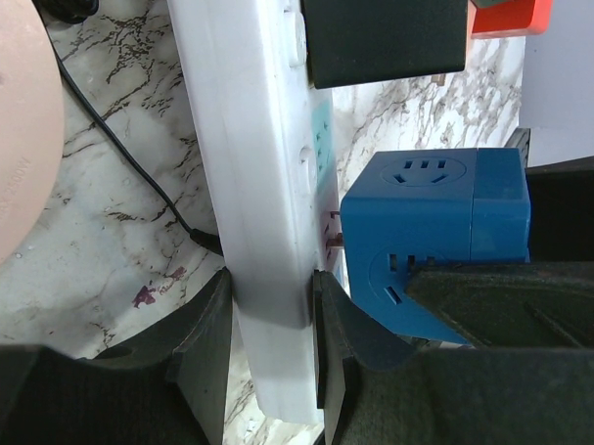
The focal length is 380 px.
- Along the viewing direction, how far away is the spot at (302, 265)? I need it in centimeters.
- 13.2 centimeters.
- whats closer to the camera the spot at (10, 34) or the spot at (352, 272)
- The spot at (10, 34).
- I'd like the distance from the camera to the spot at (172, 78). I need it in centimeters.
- 14.4 centimeters.
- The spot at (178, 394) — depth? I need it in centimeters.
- 6.9 centimeters.
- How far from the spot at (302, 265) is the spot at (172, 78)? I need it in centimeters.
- 8.5 centimeters.
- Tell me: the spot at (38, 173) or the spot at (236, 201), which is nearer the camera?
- The spot at (38, 173).
